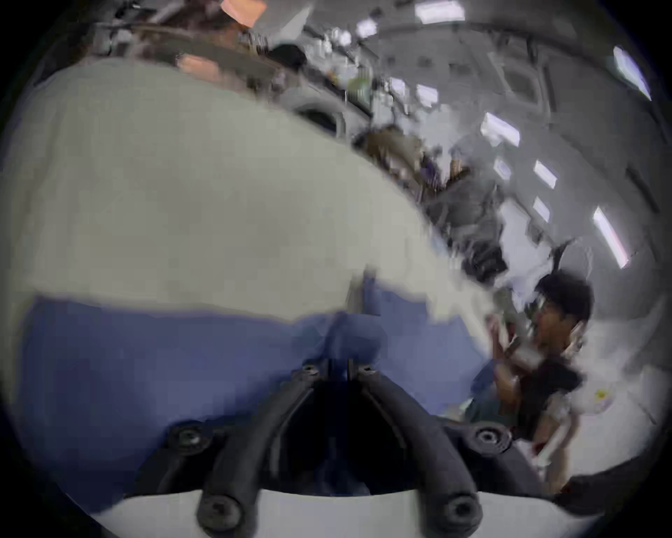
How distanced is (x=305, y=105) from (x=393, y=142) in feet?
2.27

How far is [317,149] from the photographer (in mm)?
493

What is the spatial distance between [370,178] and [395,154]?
0.83 m

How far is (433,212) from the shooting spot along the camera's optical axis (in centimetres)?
120.0

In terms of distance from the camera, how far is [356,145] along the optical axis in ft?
4.24

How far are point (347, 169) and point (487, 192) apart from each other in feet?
3.40

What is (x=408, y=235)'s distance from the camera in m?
0.58

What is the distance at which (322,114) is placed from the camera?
3.285 ft

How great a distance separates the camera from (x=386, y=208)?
22.74 inches

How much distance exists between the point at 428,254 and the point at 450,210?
2.409ft

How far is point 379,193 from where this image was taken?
0.66 meters

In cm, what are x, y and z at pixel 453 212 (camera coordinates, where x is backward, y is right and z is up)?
(-111.5, 76.0, 37.4)

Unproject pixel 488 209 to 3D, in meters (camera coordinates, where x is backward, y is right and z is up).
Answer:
(-1.034, 1.007, 0.396)

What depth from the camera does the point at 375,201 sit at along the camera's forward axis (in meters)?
0.54

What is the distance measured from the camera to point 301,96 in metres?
0.85

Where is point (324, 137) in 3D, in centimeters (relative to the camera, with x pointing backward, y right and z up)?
(-71.6, -5.1, 55.3)
